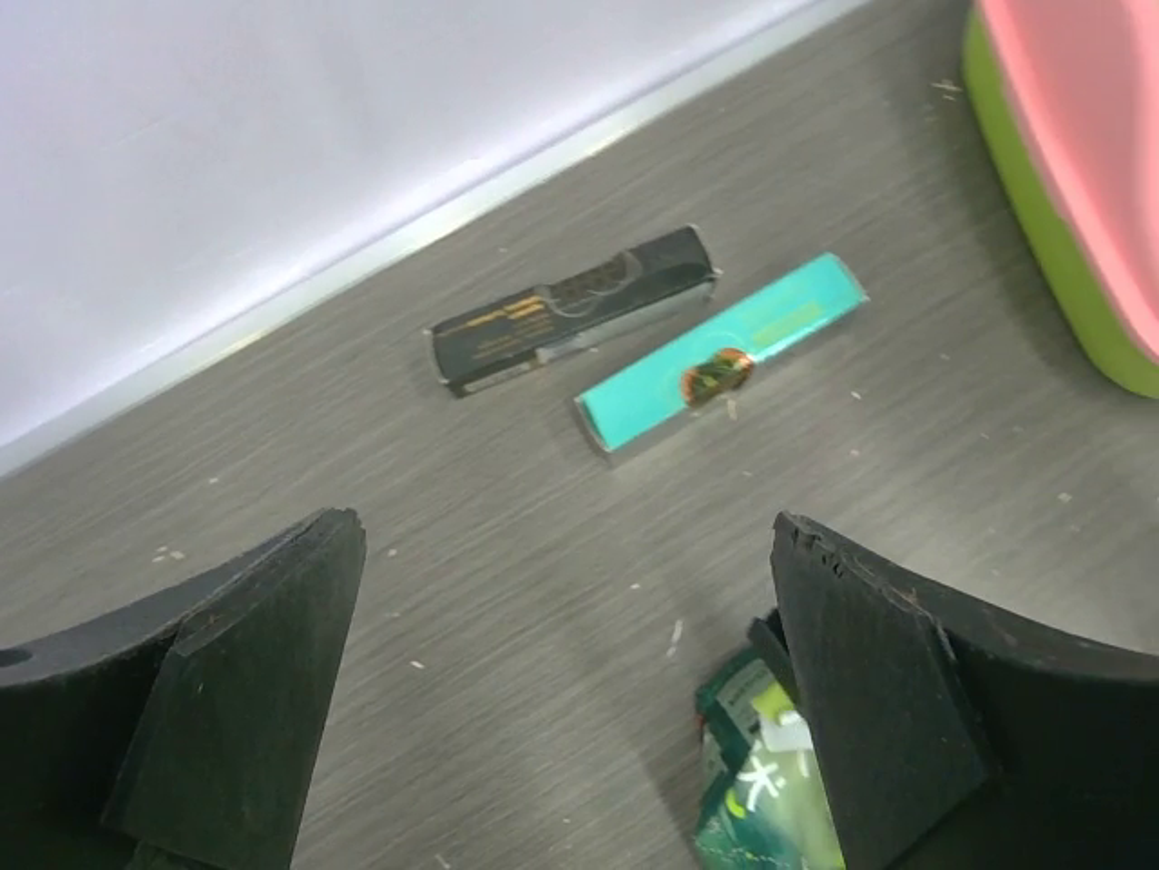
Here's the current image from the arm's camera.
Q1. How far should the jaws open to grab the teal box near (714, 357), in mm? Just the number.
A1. 45

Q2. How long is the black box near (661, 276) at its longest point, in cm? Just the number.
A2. 18.4

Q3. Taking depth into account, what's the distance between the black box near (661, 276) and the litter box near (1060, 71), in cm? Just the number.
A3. 25.3

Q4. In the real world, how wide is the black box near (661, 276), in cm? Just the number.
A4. 4.6

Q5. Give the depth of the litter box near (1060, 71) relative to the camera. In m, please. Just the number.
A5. 0.404

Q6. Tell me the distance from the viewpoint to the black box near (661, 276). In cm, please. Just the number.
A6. 44.9

